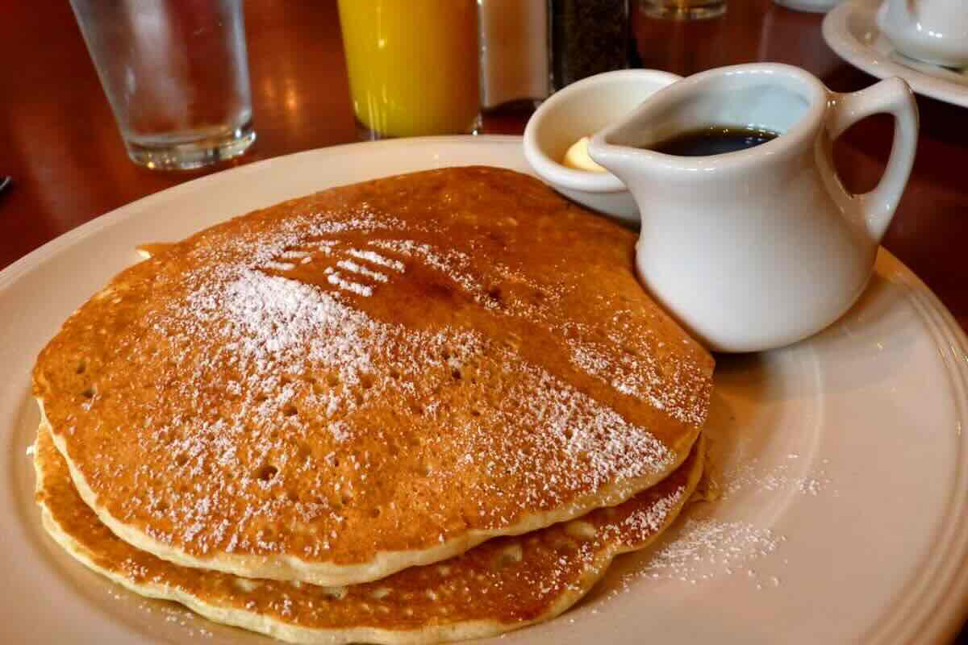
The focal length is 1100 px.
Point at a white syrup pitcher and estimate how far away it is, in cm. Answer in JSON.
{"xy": [757, 202], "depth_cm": 31.3}
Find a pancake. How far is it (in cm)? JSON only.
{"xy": [373, 380], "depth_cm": 30.7}
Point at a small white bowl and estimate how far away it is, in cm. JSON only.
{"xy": [586, 122], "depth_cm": 41.1}
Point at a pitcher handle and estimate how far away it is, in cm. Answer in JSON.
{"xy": [900, 145], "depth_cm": 32.8}
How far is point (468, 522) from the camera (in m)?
0.279
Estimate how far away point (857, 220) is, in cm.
33.2
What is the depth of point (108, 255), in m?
0.396
